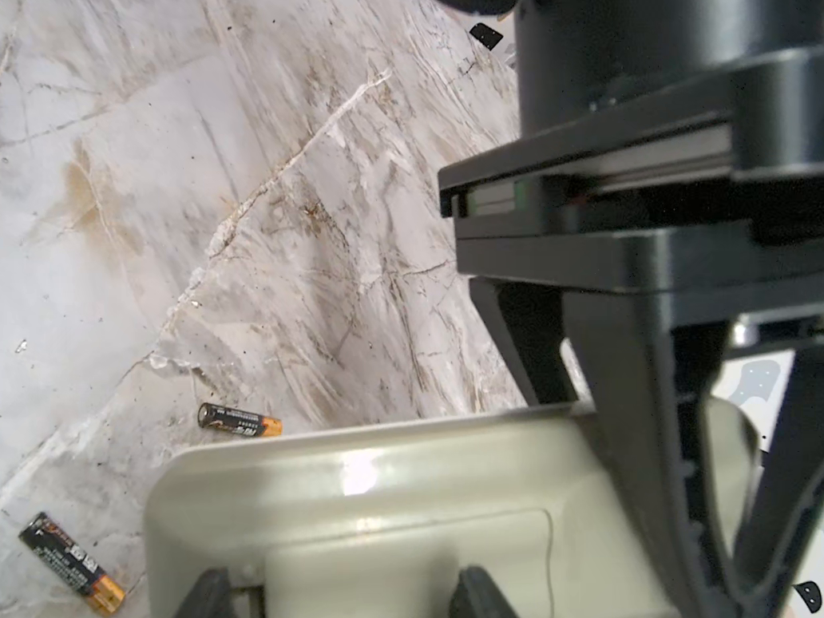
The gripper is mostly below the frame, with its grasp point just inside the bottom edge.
The remote control is located 2 cm from the end effector's fingertips.
Looking through the camera, the battery cover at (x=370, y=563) is about 10 cm away.
